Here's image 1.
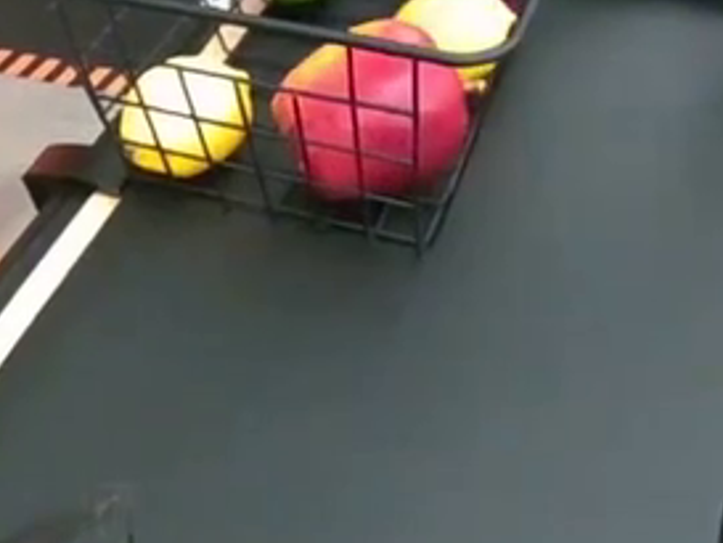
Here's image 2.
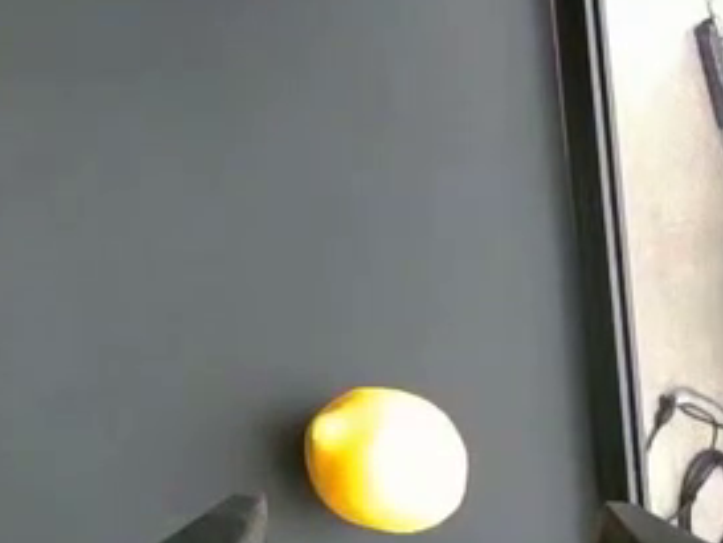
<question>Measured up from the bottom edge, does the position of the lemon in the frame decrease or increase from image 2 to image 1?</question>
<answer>increase</answer>
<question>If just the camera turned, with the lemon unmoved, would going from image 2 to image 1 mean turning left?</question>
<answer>no</answer>
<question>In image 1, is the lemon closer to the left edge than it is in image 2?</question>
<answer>yes</answer>
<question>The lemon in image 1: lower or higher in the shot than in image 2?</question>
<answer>higher</answer>
